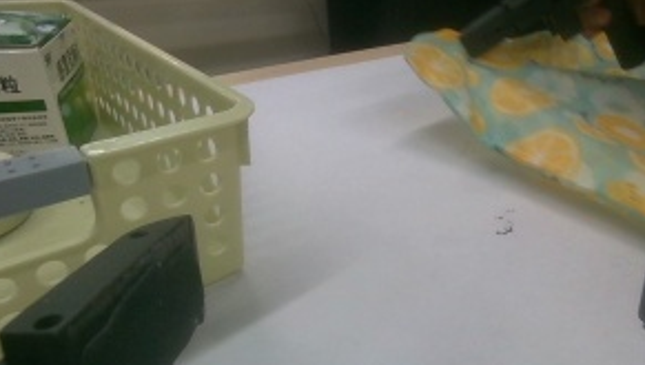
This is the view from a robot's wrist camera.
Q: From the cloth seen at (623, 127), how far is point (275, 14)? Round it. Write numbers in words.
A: One hundred forty centimetres.
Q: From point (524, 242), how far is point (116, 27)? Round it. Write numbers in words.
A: Twenty-seven centimetres.
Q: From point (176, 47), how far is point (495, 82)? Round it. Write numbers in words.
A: One hundred thirty-two centimetres.
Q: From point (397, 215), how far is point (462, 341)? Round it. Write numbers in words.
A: Ten centimetres.
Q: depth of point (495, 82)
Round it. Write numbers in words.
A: Thirty-six centimetres.
